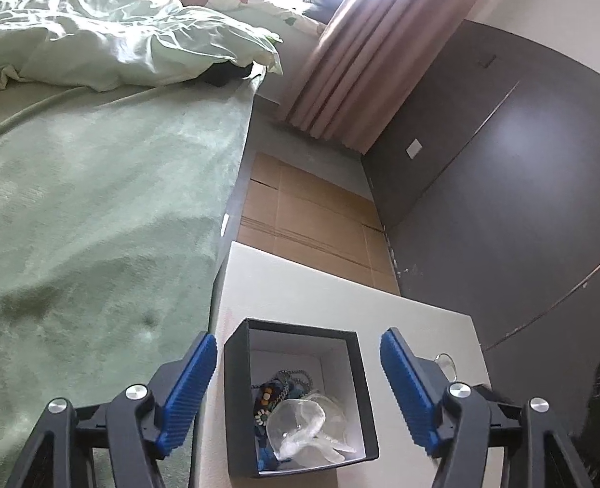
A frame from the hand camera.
| the surface at <393, 249> vs the surface at <243, 107> nearer | surface at <243, 107> |
| real distance the surface at <393, 249> to the surface at <340, 168> (centimetres) | 60.2 |
| the surface at <303, 207> z distance from camera (centimetres) | 123.0 |
